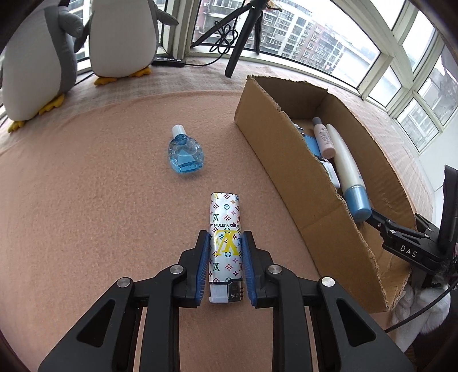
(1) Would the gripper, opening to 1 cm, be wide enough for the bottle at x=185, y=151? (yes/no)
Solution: no
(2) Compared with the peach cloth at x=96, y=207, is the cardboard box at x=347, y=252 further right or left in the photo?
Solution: right
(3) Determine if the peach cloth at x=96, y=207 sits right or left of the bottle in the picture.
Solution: left
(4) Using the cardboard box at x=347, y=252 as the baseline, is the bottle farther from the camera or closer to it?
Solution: farther
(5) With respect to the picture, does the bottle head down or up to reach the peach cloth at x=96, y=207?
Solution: down
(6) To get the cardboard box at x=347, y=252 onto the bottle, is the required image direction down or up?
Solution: up
